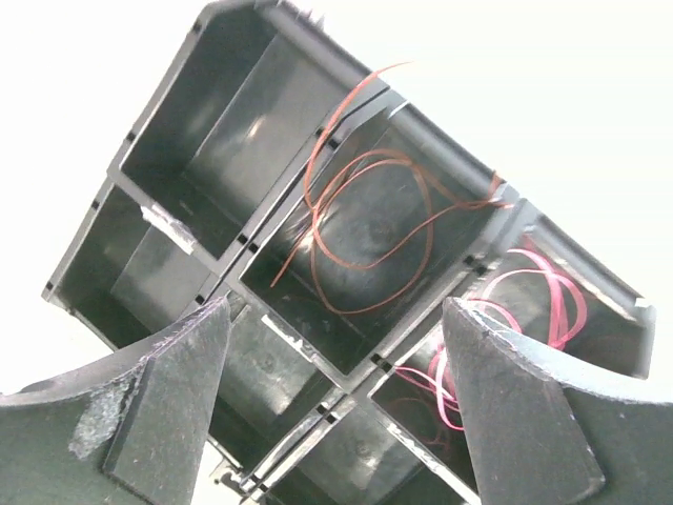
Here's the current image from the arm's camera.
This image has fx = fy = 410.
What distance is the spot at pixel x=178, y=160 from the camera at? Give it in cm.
35.1 cm.

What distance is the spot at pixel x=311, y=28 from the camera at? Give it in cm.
29.6 cm.

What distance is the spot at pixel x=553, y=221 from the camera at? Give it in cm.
28.4 cm.

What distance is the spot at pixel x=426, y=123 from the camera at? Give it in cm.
29.1 cm.

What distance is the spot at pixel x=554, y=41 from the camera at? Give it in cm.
28.9 cm.

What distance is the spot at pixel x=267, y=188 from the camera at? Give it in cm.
35.7 cm.

